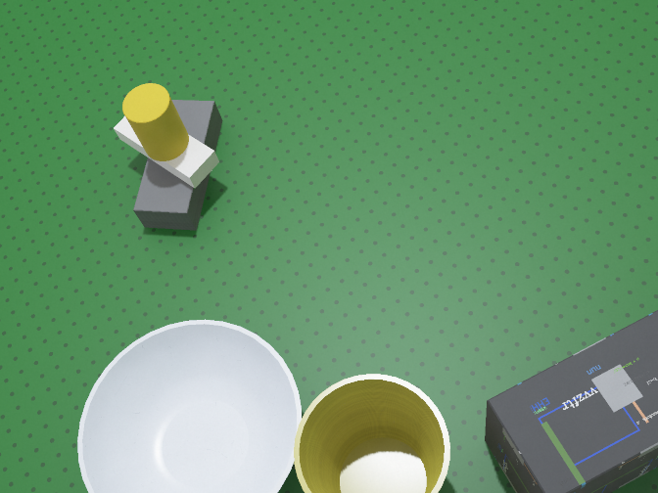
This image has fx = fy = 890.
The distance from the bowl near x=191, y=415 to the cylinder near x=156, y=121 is 8 in.
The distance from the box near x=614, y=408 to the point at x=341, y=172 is 11 in.
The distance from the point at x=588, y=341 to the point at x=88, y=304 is 13 in.
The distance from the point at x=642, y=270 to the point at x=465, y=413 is 6 in.
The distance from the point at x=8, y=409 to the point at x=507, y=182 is 15 in.
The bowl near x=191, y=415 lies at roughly 23 in from the camera.
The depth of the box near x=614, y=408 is 18 in.
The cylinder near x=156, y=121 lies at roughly 23 in from the camera.
